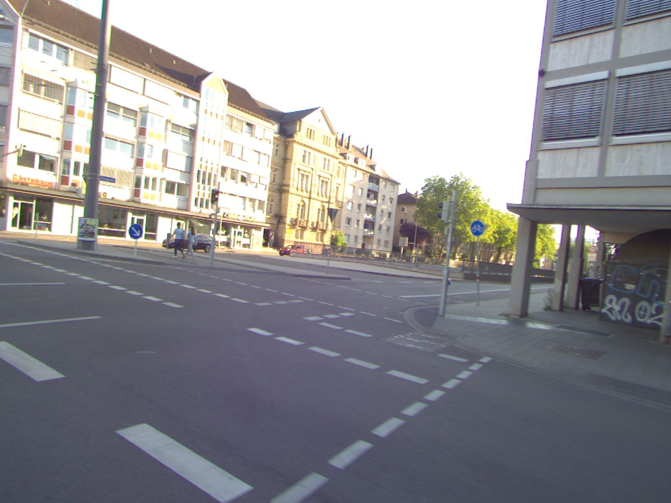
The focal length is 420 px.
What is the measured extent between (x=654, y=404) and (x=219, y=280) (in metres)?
11.9

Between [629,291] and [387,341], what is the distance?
10.4 metres

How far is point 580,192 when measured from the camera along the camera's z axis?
1231 cm

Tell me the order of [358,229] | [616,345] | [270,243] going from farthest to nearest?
[358,229]
[270,243]
[616,345]

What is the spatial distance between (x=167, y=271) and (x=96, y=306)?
7.41 metres

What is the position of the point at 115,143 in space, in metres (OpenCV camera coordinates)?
(-22.92, -10.76, 43.32)

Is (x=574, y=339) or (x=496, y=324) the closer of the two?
(x=574, y=339)

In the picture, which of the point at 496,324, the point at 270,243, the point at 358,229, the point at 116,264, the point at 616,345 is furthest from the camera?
the point at 358,229

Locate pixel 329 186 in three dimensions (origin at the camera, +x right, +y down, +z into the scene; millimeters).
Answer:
(-1017, -10020, 68532)

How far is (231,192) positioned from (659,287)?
45.4 metres

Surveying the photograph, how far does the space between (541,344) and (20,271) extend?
41.7 ft

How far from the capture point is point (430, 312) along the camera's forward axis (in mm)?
13025

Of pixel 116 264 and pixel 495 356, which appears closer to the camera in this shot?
pixel 495 356

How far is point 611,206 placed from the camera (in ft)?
38.7

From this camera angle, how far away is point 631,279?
14054 millimetres

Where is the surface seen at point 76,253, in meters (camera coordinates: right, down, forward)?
(-10.14, 0.09, 16.06)

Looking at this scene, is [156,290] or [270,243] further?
[270,243]

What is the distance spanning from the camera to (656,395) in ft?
21.3

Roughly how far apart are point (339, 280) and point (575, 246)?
1030 cm

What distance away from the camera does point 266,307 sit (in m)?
10.2

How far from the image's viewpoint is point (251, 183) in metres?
54.1

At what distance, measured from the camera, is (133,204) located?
41.0 meters

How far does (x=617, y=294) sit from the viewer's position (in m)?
14.3
